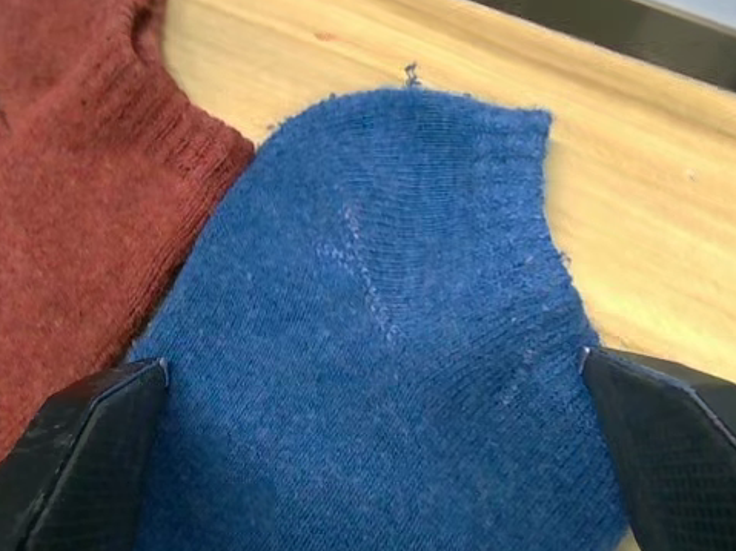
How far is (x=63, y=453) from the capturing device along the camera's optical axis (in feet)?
0.211

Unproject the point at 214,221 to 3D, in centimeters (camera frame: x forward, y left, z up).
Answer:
(11.9, 3.1, 1.1)

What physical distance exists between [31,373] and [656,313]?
4.68 inches

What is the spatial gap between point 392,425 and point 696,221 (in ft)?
0.261

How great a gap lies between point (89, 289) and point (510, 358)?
0.259 ft

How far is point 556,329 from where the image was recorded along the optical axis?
0.105m

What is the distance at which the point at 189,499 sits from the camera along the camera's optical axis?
0.093 m

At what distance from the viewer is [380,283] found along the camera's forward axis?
10.9cm

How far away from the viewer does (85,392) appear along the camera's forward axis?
7.7 centimetres

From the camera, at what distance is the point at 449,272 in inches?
4.37

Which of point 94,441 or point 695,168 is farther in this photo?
point 695,168

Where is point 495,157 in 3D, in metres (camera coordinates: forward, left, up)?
(0.124, -0.025, 0.024)

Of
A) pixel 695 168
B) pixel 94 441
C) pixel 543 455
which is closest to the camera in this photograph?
pixel 94 441

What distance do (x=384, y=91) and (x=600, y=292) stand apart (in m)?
0.059

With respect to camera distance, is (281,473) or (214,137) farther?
(214,137)

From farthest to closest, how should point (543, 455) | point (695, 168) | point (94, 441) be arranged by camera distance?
point (695, 168)
point (543, 455)
point (94, 441)

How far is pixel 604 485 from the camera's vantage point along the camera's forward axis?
94mm

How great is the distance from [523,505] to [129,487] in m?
0.060

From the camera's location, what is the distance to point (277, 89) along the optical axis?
14.4 cm

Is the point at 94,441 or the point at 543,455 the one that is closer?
the point at 94,441

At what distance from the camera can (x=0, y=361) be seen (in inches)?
4.04

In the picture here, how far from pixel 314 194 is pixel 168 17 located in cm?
7.5

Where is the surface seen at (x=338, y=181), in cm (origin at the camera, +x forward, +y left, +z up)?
(11.6, 0.6, 1.8)
